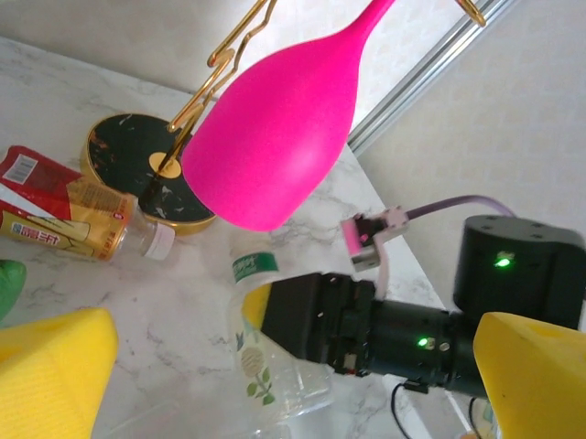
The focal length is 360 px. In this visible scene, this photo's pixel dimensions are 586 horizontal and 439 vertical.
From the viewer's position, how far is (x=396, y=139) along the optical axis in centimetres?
76.8

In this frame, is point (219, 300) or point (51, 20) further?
point (51, 20)

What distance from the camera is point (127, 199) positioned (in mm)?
283

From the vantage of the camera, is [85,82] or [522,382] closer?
[522,382]

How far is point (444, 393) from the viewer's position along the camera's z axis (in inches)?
18.93

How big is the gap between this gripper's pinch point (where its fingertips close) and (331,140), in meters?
0.123

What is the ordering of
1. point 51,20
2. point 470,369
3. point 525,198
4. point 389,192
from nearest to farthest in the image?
point 470,369
point 51,20
point 525,198
point 389,192

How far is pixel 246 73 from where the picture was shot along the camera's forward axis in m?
0.198

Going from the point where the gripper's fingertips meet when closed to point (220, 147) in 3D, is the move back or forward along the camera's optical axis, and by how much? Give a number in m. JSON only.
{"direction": "forward", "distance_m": 0.099}

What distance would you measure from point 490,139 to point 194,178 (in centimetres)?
60.5

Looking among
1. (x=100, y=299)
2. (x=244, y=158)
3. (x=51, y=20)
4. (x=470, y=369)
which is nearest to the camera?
(x=244, y=158)

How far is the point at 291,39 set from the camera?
1.760 ft

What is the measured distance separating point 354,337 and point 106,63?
1.460ft

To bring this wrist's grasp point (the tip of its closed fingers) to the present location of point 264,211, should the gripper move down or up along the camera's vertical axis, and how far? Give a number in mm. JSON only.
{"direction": "up", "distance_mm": 33}

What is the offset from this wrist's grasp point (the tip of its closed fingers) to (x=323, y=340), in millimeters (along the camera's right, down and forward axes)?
(20, 51, 141)

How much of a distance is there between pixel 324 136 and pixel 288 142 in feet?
0.064

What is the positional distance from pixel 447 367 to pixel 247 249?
192 mm

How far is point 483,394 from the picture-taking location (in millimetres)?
234

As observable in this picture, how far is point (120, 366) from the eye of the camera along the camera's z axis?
10.33 inches

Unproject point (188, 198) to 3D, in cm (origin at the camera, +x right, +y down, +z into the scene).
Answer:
(-10.8, -2.0, 37.5)

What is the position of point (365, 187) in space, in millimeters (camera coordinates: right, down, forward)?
(147, -60, 715)

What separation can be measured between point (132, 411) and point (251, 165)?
0.197 metres

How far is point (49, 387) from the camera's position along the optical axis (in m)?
0.073

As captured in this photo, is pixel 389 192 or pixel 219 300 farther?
pixel 389 192

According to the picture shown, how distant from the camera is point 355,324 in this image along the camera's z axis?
0.778 feet

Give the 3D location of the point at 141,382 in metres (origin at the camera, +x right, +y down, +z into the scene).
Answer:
(-0.112, 0.123, 0.265)

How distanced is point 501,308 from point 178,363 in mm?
240
